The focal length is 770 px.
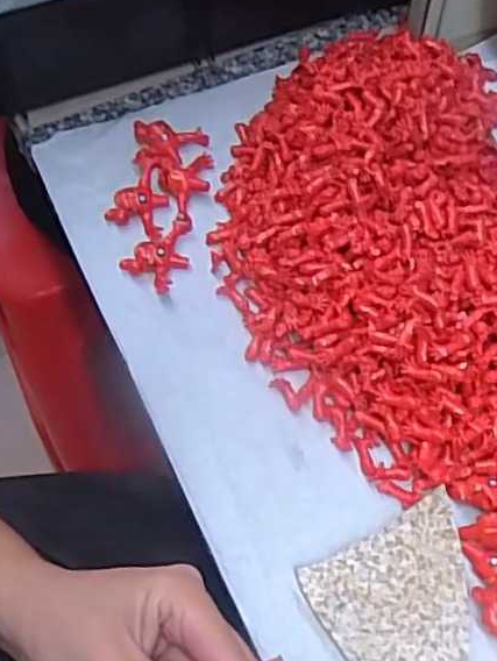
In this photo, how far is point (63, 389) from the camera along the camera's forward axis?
0.909 m

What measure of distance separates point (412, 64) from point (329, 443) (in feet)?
0.781

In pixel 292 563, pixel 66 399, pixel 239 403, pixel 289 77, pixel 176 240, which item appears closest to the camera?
pixel 292 563

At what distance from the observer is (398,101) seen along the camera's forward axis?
456mm

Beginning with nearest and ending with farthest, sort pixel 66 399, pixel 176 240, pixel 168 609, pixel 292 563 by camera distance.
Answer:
pixel 168 609
pixel 292 563
pixel 176 240
pixel 66 399

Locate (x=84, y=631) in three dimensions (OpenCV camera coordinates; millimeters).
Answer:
(-62, 114, 293)

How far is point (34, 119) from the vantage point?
0.508 meters

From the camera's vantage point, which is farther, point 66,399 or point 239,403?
point 66,399

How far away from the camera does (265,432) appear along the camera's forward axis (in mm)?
416

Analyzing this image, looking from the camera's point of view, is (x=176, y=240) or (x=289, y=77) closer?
(x=176, y=240)

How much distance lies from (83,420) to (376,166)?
589 millimetres

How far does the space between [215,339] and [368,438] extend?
10.4 cm

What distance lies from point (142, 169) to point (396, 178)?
0.514 ft

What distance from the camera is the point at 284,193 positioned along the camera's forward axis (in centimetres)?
46.5

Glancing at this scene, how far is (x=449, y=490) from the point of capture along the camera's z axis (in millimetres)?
395

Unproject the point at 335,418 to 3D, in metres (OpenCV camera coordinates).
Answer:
(0.047, 0.047, 0.413)

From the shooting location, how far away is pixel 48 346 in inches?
33.47

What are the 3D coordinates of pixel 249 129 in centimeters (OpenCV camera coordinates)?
(0.1, -12.9, 50.2)

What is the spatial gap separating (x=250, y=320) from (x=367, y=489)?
4.57 inches

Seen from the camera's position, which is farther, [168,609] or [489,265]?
[489,265]

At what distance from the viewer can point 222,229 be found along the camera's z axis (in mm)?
470

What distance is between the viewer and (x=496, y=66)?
0.509m

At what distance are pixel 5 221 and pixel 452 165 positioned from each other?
457 millimetres
